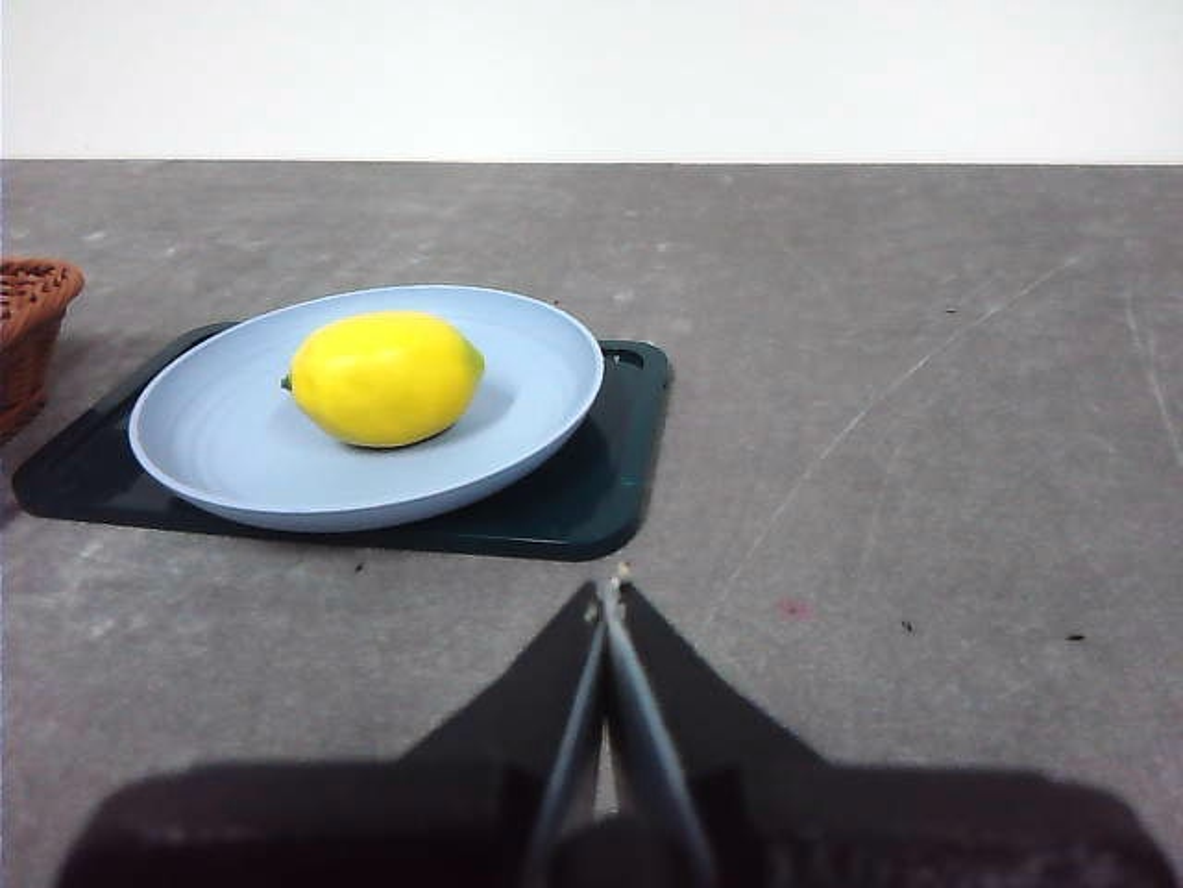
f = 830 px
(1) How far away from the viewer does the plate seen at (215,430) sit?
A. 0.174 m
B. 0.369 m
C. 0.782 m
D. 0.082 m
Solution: B. 0.369 m
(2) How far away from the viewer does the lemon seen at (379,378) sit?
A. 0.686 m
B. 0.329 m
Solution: B. 0.329 m
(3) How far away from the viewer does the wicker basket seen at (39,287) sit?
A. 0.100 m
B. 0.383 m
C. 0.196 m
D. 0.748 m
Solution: B. 0.383 m
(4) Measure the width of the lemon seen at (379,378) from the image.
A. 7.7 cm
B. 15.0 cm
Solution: A. 7.7 cm
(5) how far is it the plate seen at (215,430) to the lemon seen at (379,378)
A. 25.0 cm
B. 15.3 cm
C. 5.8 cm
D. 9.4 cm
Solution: D. 9.4 cm
